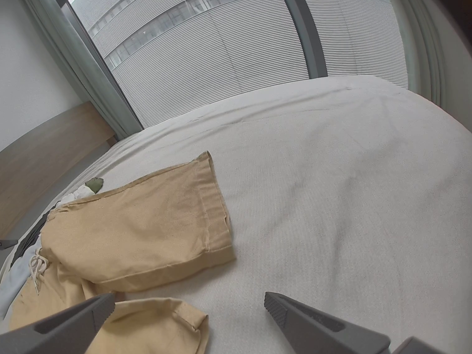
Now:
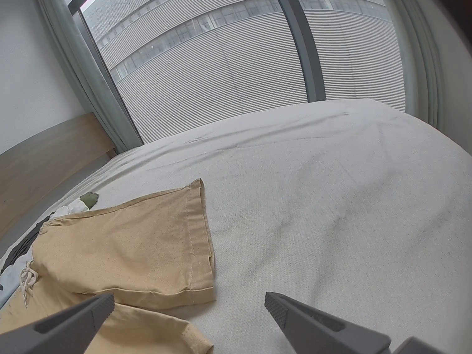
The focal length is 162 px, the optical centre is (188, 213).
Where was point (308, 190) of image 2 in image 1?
[317, 155]
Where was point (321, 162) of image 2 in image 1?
[327, 131]
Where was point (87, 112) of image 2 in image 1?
[84, 102]
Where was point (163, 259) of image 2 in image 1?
[178, 226]
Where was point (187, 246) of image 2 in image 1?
[201, 212]
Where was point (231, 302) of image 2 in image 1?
[254, 259]
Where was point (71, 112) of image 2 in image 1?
[68, 102]
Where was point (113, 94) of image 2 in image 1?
[109, 81]
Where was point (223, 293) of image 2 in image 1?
[243, 250]
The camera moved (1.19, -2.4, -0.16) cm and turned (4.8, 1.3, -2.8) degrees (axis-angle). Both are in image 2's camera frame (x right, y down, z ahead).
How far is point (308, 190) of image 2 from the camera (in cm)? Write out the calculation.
Match in image 1: (317, 155)
Lens distortion: too large to triangulate
Depth by eye ≈ 18.5 cm
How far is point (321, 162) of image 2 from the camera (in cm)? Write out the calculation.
Match in image 1: (327, 131)
Lens distortion: too large to triangulate
Depth by eye ≈ 21.8 cm
